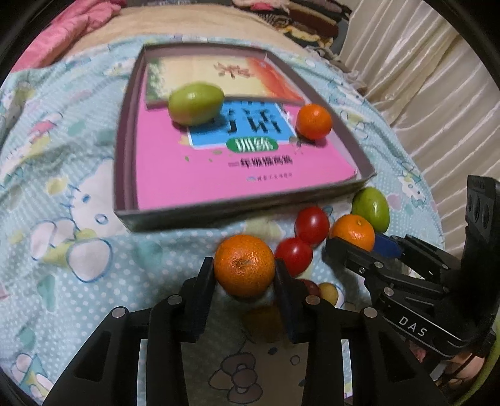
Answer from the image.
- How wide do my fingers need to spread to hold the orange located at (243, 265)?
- 3 cm
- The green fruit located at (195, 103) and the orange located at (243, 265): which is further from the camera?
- That would be the green fruit.
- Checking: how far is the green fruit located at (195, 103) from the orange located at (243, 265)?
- It's about 13 cm.
